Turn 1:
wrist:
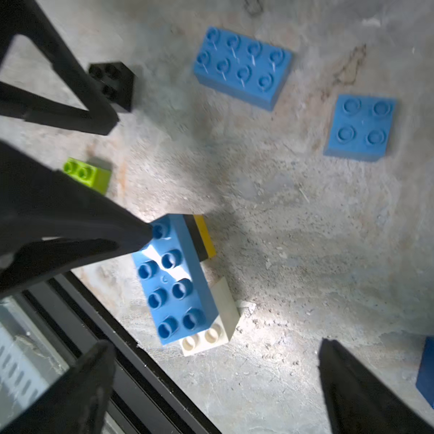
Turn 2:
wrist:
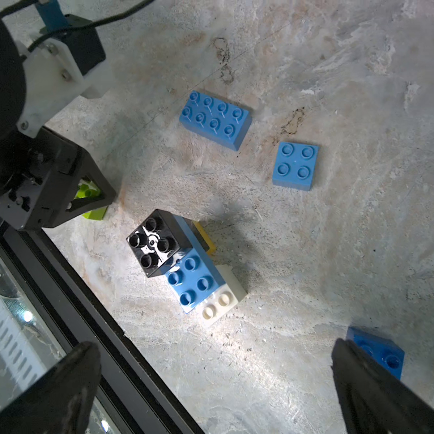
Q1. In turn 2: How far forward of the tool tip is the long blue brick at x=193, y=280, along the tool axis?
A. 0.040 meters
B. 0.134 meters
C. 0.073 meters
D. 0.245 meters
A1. C. 0.073 meters

